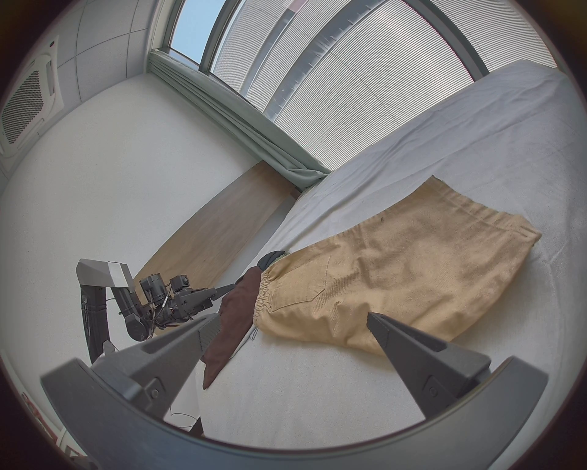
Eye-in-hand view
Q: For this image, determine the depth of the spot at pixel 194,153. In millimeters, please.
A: Its depth is about 1045 mm.
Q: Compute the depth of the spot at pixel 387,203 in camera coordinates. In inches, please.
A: I'd estimate 13.1 in.
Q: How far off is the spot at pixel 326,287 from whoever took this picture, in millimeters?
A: It's roughly 256 mm from the lens.
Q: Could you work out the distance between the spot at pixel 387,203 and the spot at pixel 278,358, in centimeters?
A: Estimated: 40.2 cm.
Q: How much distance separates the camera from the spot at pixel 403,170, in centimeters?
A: Looks like 37.0 cm.
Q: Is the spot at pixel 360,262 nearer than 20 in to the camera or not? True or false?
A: true
